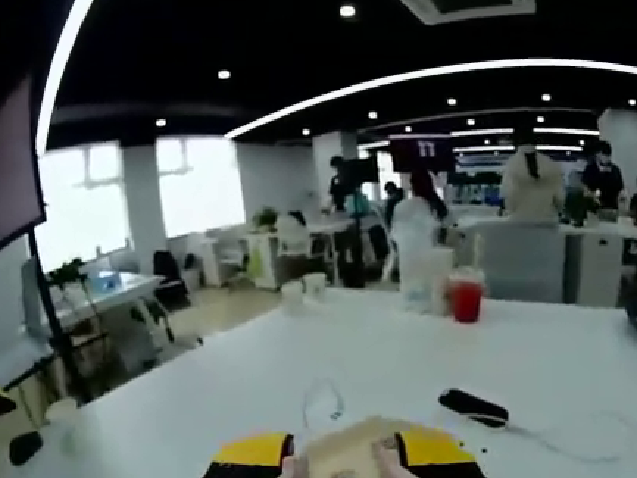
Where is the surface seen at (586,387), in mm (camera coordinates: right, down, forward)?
(446, 228, 328)

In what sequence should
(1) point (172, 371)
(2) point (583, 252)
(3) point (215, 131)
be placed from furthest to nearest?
(3) point (215, 131) > (2) point (583, 252) > (1) point (172, 371)

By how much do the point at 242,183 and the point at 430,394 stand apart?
19.332 ft

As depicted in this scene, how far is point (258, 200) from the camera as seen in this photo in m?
6.171

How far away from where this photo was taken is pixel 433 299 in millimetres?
766

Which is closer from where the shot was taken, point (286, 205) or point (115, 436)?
point (115, 436)

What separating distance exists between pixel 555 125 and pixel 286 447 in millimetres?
6815

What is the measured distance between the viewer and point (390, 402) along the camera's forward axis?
0.438 m

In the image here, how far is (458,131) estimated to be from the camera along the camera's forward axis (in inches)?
226.25

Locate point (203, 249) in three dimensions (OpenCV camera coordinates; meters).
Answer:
(-1.822, 0.118, 4.716)

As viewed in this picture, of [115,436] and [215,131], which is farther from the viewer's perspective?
[215,131]

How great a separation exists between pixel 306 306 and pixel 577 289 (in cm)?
234.9

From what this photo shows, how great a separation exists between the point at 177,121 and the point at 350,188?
10.407 feet

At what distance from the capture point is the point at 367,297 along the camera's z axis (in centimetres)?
98.3

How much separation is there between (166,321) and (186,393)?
6.606ft

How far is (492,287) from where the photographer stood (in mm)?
1307

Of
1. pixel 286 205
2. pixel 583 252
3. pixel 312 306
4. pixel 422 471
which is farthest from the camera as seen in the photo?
pixel 286 205

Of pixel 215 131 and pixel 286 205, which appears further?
pixel 286 205

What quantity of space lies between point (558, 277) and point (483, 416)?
41.81 inches

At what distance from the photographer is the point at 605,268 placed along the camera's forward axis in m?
1.686

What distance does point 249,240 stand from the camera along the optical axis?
4.164 m

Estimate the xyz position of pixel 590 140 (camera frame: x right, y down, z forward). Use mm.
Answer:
(5135, -2240, 4107)

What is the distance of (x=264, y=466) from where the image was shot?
0.236 feet
